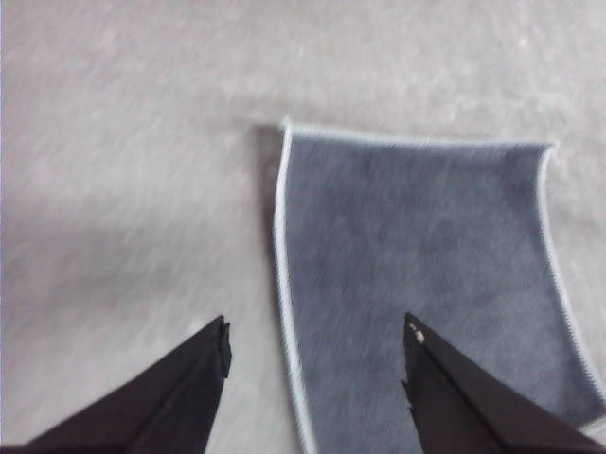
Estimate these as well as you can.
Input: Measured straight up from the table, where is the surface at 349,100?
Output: 0.0 cm
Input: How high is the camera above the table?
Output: 22.5 cm
